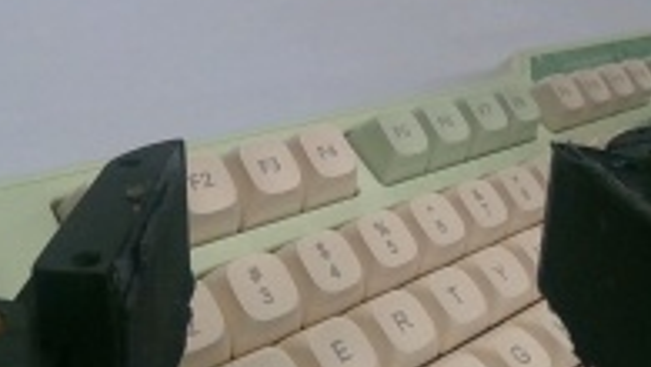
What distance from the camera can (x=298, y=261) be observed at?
15.6 centimetres

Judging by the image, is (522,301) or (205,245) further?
(522,301)

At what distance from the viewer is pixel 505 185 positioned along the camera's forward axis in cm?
20.6

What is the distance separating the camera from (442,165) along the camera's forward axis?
213 mm

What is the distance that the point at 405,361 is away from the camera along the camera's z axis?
0.156 metres

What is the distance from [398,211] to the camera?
0.183 meters

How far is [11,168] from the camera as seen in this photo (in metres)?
0.189

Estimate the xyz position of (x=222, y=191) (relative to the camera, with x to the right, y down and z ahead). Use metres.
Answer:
(-0.023, 0.002, 0.158)

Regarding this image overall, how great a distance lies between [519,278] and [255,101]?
0.111 metres

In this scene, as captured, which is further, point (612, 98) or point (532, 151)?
point (612, 98)

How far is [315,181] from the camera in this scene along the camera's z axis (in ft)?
0.576

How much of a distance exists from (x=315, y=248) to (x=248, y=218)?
1.7 centimetres

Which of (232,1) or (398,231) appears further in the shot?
(232,1)

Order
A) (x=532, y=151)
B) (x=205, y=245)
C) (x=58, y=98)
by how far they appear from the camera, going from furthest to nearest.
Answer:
1. (x=532, y=151)
2. (x=58, y=98)
3. (x=205, y=245)

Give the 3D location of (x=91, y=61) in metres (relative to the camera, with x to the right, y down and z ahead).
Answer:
(-0.076, -0.040, 0.233)

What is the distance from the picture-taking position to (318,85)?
10.77 inches

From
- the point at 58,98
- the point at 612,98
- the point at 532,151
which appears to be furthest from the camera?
the point at 612,98

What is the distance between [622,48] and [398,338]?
22.3cm

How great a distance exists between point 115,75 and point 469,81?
0.515 ft

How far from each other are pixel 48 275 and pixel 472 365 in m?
0.115

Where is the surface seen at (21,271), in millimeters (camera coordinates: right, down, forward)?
(-58, 17, 135)

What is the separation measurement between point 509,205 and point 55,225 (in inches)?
4.79

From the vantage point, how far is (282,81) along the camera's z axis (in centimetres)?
26.6
